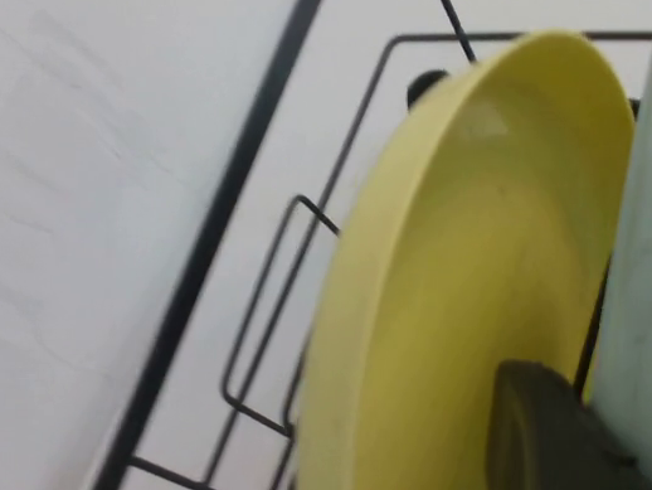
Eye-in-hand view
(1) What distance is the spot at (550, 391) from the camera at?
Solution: Approximately 10.3 cm
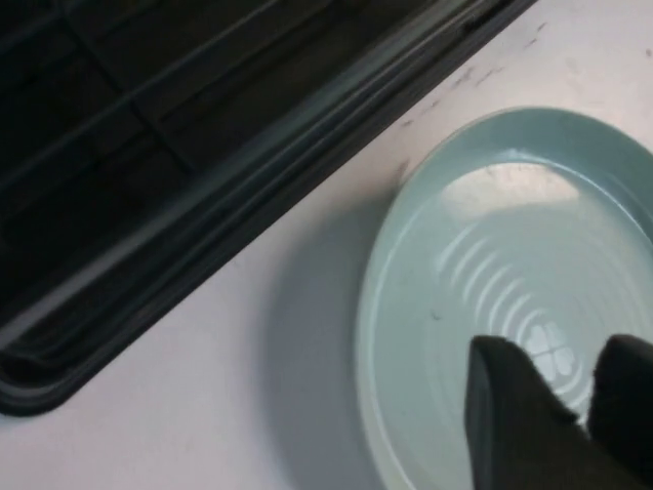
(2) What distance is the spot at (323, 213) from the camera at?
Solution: Approximately 24.7 cm
